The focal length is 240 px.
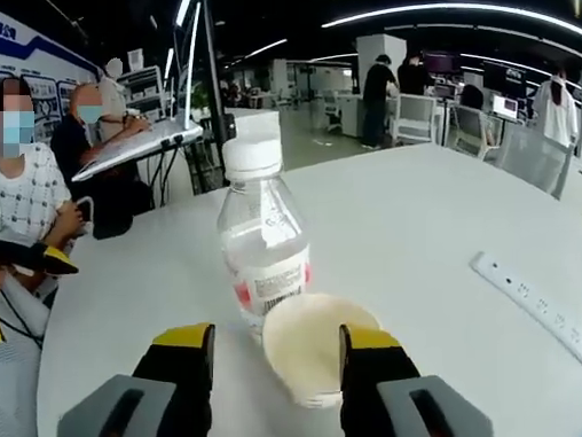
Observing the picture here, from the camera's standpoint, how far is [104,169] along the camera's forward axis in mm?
324

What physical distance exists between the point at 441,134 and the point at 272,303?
11.838 feet

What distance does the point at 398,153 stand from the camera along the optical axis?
69.5 centimetres

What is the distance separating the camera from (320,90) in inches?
179.94

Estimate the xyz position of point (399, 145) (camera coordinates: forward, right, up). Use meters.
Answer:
(2.371, 1.194, 0.796)

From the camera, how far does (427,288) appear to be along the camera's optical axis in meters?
0.241

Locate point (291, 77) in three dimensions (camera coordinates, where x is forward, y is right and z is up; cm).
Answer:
(460.2, 6.3, 305.6)

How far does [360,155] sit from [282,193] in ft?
1.963

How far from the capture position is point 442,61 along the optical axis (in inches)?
87.45

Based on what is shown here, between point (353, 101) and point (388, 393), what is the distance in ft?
13.640

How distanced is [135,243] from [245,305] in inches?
11.89

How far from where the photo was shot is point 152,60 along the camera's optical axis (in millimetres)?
3363

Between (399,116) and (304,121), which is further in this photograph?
(304,121)

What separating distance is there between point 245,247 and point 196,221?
0.983 feet

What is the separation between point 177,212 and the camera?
0.435 m

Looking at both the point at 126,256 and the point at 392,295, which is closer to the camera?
the point at 392,295

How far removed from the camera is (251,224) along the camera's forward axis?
0.433 feet

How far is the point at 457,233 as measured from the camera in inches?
12.68

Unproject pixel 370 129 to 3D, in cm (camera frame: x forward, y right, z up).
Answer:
(307.3, 112.3, 123.6)

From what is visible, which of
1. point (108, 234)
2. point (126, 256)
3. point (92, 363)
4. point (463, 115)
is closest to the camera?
point (92, 363)

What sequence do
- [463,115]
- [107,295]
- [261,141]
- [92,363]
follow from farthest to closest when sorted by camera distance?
1. [463,115]
2. [107,295]
3. [92,363]
4. [261,141]

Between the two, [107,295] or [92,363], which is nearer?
[92,363]

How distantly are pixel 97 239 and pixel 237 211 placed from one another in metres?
0.419
